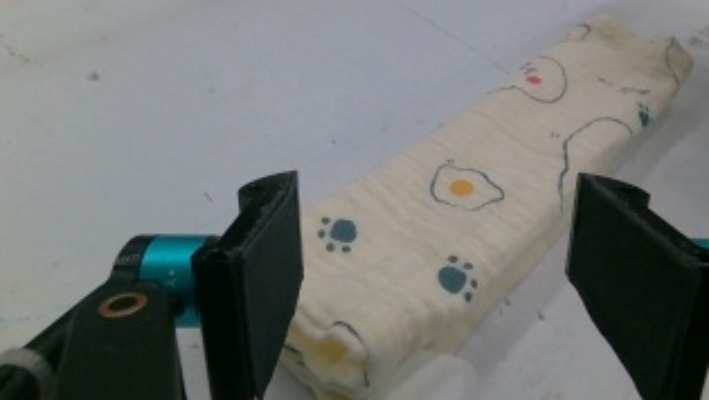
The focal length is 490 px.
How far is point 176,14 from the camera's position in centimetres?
30.0

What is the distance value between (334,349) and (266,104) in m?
0.154

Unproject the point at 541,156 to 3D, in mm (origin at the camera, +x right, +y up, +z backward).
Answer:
(85, 20, -216)

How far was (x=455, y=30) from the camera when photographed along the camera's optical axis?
32.5 cm

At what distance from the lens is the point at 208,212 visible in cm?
20.9

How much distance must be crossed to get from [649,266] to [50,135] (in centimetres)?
24.2

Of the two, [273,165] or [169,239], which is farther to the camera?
[273,165]

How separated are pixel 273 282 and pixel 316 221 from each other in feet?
0.332

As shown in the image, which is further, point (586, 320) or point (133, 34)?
point (133, 34)

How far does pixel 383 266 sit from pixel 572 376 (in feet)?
0.273

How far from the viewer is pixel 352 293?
154mm

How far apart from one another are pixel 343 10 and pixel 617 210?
0.277m

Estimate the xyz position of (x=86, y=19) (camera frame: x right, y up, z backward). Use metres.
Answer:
(-0.153, 0.104, -0.288)

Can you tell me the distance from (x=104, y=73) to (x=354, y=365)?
210 mm

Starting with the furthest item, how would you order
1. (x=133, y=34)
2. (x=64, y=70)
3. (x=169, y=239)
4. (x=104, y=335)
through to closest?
(x=133, y=34) > (x=64, y=70) > (x=169, y=239) > (x=104, y=335)

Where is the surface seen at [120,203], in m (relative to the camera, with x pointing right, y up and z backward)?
(-0.096, -0.001, -0.208)

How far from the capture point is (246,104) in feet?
0.835

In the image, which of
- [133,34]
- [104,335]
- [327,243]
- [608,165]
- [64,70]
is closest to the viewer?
[104,335]

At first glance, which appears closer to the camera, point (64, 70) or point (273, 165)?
point (273, 165)

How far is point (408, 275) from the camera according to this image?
0.165 metres

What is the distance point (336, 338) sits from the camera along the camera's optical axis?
13.9cm

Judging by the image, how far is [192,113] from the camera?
0.808 ft

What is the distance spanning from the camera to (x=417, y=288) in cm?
16.1
